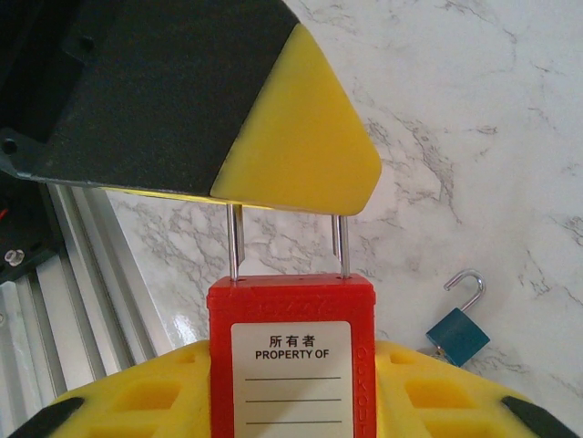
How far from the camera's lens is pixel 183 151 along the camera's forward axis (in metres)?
0.066

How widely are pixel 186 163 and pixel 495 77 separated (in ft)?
0.978

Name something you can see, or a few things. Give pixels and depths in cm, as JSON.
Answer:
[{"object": "red plastic padlock", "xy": [290, 306], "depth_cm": 7.9}]

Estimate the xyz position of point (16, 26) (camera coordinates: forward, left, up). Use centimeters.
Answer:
(6.8, 5.3, 3.7)

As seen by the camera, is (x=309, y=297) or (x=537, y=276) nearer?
(x=309, y=297)

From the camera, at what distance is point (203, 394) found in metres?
0.069

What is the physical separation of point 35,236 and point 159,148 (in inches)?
11.86

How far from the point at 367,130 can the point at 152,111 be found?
0.242 meters

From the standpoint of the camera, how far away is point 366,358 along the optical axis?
8.0 cm

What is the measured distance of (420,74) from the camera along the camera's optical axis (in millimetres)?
296

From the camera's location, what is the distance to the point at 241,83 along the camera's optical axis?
6.4 centimetres

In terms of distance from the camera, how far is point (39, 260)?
294 mm

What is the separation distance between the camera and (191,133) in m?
0.065

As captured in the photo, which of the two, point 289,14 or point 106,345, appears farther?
point 106,345

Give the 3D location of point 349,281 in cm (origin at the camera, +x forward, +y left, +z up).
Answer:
(8.3, -1.3, -1.4)

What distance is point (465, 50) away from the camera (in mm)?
296

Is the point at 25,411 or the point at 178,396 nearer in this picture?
the point at 178,396

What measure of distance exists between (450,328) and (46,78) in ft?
0.704
